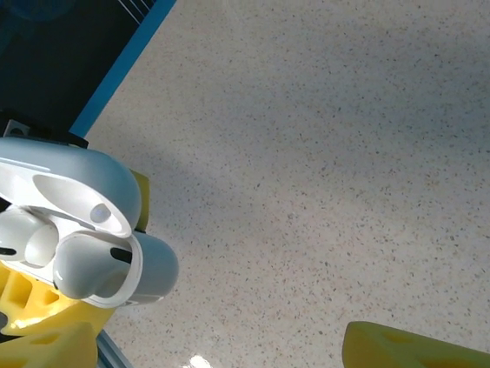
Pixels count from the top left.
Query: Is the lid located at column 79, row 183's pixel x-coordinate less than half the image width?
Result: Yes
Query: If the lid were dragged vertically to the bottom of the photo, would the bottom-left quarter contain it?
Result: Yes
